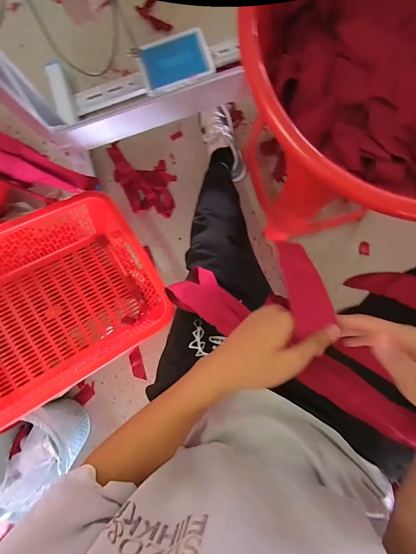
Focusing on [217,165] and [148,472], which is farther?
[217,165]

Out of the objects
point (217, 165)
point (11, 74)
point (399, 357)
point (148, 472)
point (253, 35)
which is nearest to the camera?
point (399, 357)

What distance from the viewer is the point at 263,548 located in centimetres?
23.6

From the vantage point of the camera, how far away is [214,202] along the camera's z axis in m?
0.927

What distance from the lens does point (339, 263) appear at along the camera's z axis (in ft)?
3.311

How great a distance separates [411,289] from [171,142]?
895mm

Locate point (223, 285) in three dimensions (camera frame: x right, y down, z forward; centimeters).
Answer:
(5.2, 2.7, 95.5)

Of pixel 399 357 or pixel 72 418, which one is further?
pixel 72 418

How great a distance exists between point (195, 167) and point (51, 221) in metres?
0.490

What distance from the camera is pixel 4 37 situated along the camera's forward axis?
96.3cm

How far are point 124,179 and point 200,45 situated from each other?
1.650ft

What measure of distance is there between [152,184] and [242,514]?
95.8 centimetres

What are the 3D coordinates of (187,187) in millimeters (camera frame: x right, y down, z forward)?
(-71, -309, 1000)

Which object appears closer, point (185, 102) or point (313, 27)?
point (313, 27)

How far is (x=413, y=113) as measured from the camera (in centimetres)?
40.2

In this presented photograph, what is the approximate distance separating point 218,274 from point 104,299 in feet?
1.314

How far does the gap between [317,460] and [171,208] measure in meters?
0.840

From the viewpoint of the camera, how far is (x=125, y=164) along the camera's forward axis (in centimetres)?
103.1

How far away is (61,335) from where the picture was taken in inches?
36.99

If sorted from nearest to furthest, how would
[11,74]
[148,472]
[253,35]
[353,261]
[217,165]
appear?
[148,472] < [253,35] < [11,74] < [217,165] < [353,261]

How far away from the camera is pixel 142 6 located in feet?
3.325

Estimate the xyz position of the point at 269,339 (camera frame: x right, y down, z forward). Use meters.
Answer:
(0.060, 0.061, 0.284)

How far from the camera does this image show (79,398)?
40.19 inches
